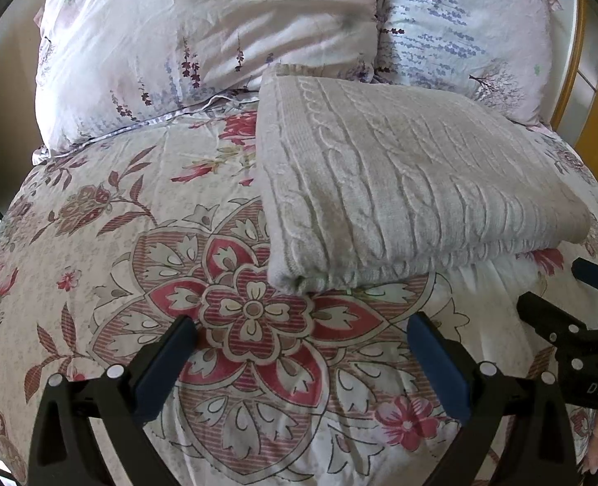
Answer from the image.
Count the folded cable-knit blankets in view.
There is one folded cable-knit blanket.
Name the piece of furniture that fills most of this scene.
A bed
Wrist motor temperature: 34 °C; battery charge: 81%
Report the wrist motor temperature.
The wrist motor temperature is 34 °C.
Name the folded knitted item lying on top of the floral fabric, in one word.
Blanket
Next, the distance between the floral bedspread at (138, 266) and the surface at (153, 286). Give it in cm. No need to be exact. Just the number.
2
